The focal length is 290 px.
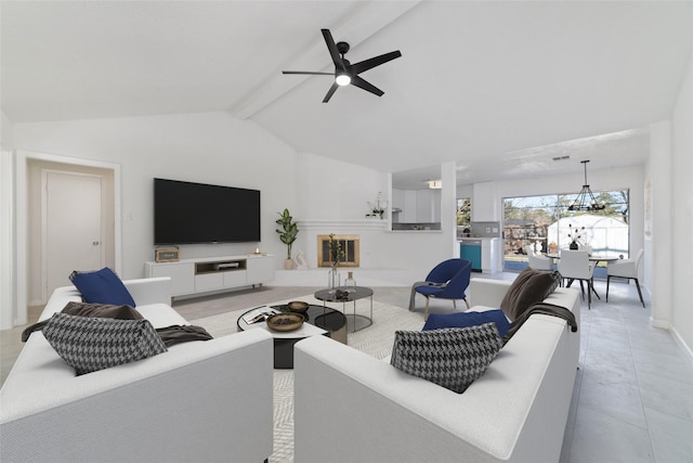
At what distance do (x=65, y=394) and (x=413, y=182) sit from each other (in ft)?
22.5

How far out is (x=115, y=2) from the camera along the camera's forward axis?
1988 millimetres

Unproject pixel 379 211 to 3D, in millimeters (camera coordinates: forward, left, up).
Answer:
(6113, -705, 416)

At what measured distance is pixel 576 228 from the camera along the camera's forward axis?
21.8ft

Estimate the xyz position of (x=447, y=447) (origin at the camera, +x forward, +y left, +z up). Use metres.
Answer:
(0.69, -0.24, -0.52)

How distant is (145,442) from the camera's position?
968 millimetres

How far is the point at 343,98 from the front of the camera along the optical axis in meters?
3.99

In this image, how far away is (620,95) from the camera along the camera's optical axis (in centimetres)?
295

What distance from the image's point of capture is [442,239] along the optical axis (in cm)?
531

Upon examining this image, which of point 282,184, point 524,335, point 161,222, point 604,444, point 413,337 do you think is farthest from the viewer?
point 282,184

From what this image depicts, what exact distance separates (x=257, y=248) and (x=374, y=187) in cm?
279

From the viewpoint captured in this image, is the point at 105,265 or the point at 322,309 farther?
the point at 105,265

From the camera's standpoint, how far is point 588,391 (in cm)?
198

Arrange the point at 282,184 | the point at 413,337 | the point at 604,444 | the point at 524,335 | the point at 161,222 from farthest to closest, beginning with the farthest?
the point at 282,184
the point at 161,222
the point at 604,444
the point at 524,335
the point at 413,337

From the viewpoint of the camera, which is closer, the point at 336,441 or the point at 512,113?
the point at 336,441

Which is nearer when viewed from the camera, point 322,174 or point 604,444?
point 604,444

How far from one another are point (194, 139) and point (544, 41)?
15.3ft

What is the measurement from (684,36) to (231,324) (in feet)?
15.9

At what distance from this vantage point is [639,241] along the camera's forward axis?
5777 mm

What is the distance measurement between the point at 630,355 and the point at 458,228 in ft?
19.5

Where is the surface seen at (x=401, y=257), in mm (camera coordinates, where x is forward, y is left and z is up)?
(5852, -1117, -531)

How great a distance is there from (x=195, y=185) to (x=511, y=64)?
4.44m

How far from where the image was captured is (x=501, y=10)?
2.35 metres
